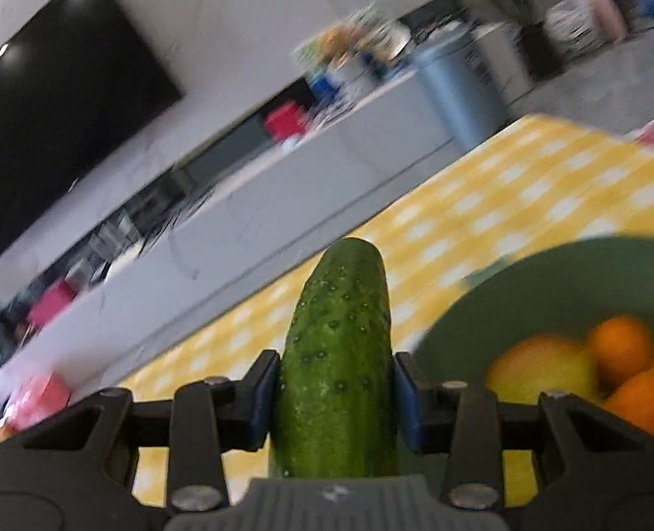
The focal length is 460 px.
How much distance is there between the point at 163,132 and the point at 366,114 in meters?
0.826

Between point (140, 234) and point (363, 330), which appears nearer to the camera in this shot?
point (363, 330)

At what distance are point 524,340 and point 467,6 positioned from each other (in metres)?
1.950

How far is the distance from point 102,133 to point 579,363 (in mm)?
1882

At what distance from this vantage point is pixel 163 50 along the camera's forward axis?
1.661m

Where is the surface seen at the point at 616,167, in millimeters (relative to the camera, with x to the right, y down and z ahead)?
(279, -92, 389)

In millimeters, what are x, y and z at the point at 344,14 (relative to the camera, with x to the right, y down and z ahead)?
(67, -1010, 1718)

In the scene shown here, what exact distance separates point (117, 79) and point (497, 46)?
1461 mm

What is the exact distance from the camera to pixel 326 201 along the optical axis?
5.772 feet

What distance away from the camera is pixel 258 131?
6.178 ft

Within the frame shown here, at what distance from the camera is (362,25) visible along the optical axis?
1.709 metres

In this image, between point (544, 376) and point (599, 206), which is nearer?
point (544, 376)

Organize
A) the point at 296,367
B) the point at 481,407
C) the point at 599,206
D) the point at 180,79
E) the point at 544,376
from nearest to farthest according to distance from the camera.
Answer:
the point at 481,407, the point at 296,367, the point at 544,376, the point at 599,206, the point at 180,79

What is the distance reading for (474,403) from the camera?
8.5 cm

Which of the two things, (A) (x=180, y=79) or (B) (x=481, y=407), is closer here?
(B) (x=481, y=407)

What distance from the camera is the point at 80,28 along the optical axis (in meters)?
1.495

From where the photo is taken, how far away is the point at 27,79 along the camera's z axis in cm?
152.8

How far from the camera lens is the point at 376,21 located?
5.597 feet

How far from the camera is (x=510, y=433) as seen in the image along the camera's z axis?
0.271 feet

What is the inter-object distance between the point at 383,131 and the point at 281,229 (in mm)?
525

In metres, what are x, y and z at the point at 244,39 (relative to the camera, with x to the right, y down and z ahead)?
(-0.329, -0.888, 1.705)

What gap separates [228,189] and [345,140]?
0.480 meters

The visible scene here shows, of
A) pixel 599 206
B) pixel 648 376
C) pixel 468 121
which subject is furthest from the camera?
pixel 468 121
